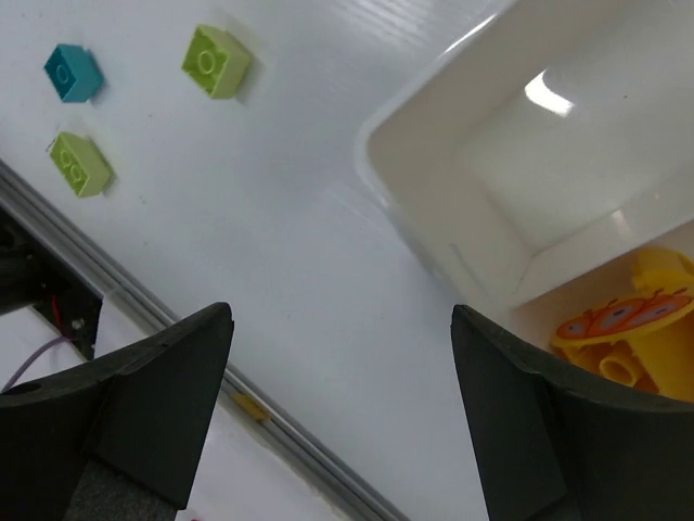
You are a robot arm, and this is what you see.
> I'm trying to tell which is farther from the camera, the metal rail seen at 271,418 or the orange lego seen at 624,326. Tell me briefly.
The metal rail is further.
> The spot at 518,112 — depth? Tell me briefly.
I'd say 212 mm.
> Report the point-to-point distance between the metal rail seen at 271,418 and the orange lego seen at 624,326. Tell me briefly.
It's about 304 mm.
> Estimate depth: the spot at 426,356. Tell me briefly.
The camera is 280 mm from the spot at 426,356.
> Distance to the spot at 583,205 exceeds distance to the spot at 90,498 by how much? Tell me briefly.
137 mm farther.
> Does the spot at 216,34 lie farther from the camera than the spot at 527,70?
Yep
